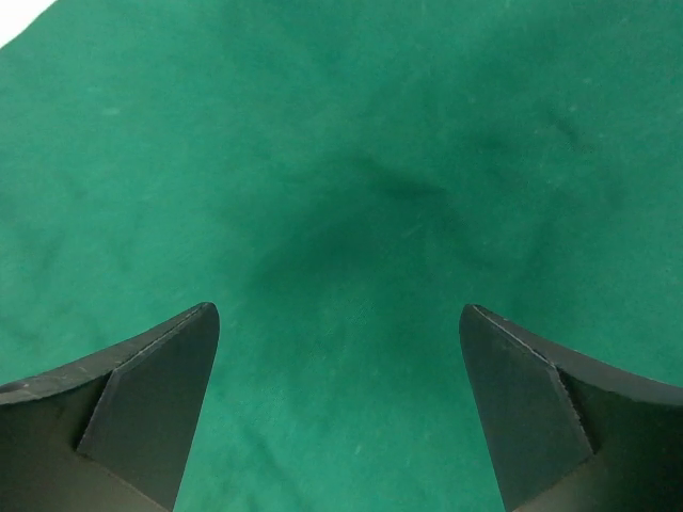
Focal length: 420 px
measured distance the surface at (127, 480) to the surface at (331, 189) - 5in
the surface at (127, 480) or the surface at (118, 308) in front - the surface at (127, 480)
the surface at (331, 189) depth value - 7in
measured distance the surface at (118, 308) to the surface at (298, 216) - 4in
the surface at (298, 216) depth from viewpoint - 7in
true distance the surface at (77, 18) to the surface at (219, 394) - 7in
